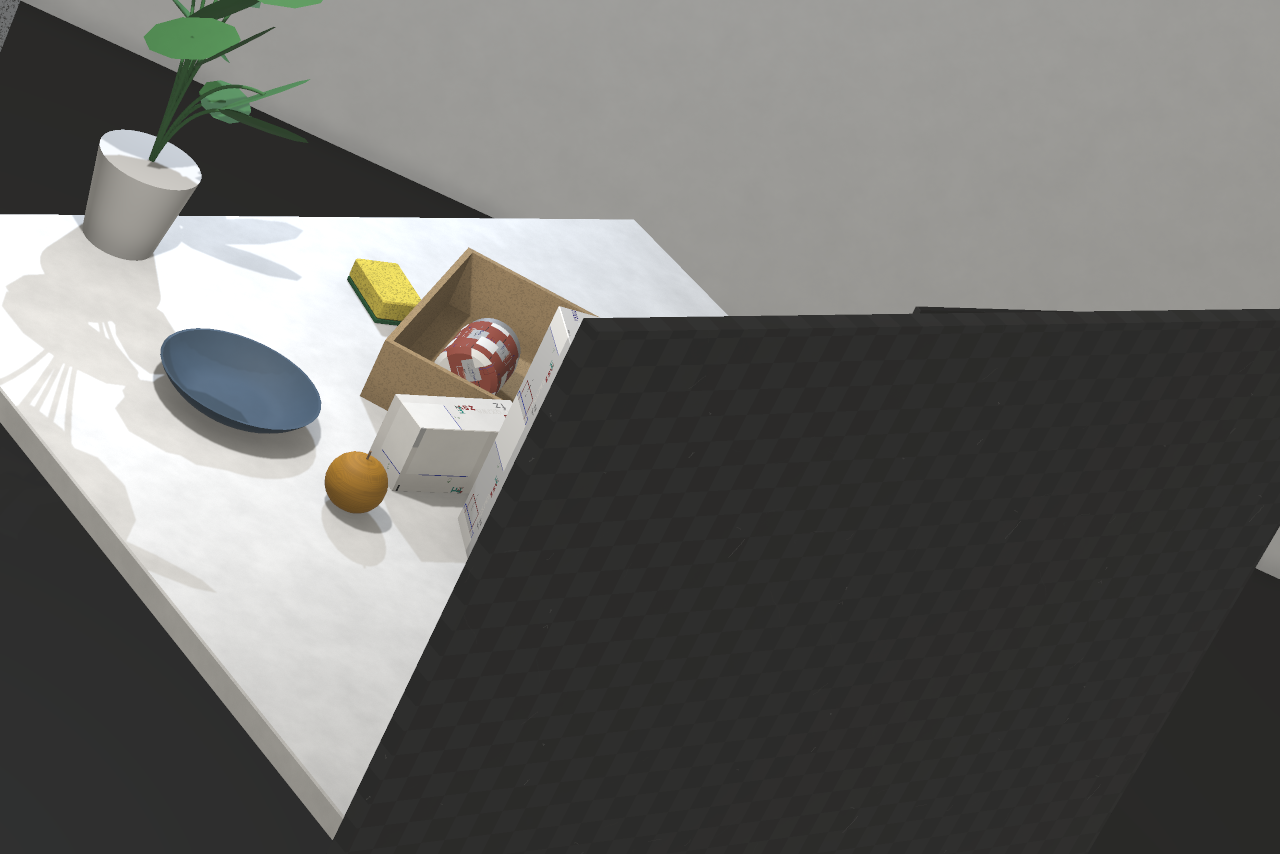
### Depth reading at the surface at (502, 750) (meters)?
~3.95 meters

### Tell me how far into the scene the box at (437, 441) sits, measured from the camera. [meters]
~4.44 meters

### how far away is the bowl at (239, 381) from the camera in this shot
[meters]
~4.51 meters

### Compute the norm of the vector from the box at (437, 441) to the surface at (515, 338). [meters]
~0.30 meters

